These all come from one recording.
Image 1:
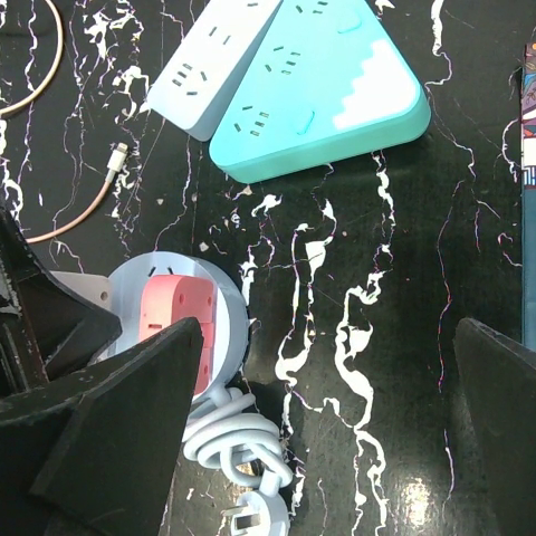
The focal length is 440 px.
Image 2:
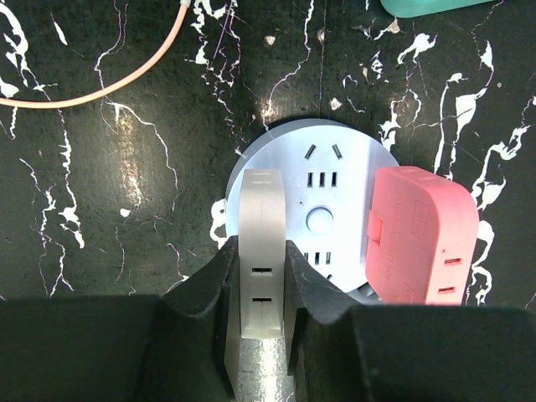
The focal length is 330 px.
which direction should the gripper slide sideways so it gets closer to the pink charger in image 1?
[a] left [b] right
a
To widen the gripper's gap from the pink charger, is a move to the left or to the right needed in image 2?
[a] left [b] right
a
